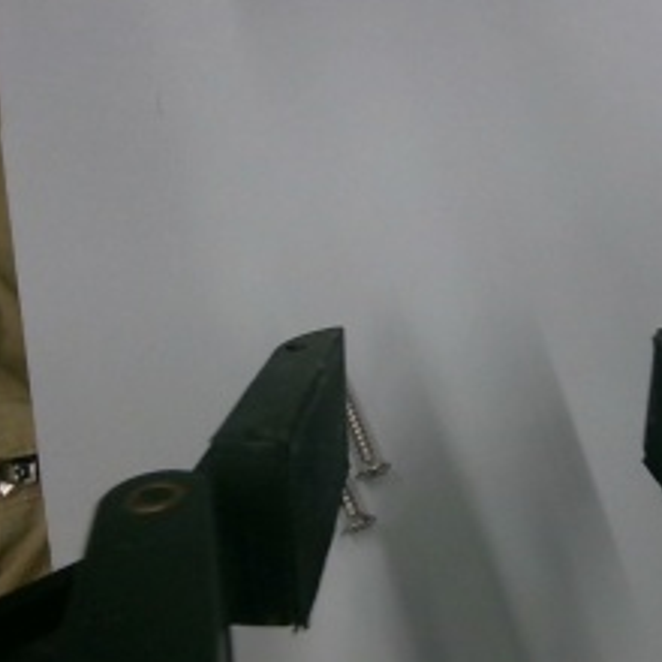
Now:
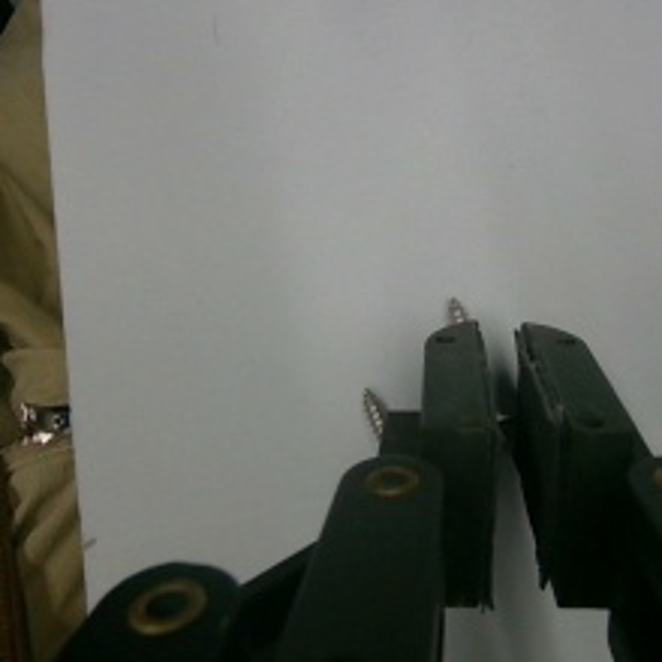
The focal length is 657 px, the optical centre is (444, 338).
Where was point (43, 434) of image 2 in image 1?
[4, 486]
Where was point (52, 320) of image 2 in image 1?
[10, 376]
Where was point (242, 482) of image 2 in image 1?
hidden
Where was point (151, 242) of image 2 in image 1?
[107, 298]
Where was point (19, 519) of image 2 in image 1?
out of view
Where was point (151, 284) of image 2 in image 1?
[108, 335]
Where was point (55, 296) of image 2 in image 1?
[17, 350]
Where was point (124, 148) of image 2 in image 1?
[79, 216]
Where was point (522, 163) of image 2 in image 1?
[432, 214]
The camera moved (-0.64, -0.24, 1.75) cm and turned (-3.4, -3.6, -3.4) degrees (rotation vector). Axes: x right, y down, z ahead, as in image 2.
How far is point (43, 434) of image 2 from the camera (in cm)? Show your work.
Same point in image 1: (4, 486)
Lens distortion: small
Corrected for the turn = (4, 486) rotated by (3.4, 3.6, 3.4) degrees = (59, 417)
Shift in y = 417 - 434 = -17 px
Pixels from centre = 417 - 338 = 79 px
Depth = (focal length * move down - pixels from centre * move ahead) / shift = (657 * (-0.24) - 79 * 1.75) / (-17) = (-157.68 - 138.25) / (-17) = -295.93 / (-17) = 17.4 cm
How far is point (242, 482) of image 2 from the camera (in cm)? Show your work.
Same point in image 1: hidden, so can't triangulate
Depth ≈ 11.3 cm
